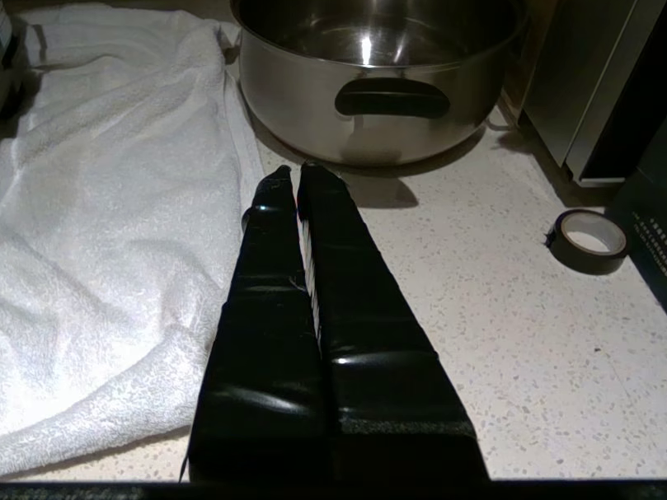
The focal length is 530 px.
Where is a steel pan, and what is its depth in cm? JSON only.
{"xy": [377, 47], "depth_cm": 56.1}
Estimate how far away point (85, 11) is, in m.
0.639
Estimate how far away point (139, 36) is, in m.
0.611
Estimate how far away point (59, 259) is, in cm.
40.3
